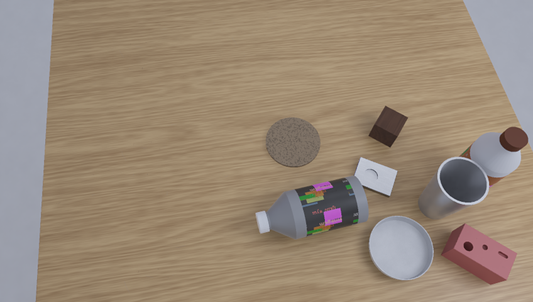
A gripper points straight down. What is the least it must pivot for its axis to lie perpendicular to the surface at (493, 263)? 0°.
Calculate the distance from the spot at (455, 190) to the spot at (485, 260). 0.107 metres.
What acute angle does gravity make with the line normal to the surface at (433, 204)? 84°.
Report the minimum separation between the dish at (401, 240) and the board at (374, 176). 0.035 metres.
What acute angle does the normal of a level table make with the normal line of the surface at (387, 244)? 0°.
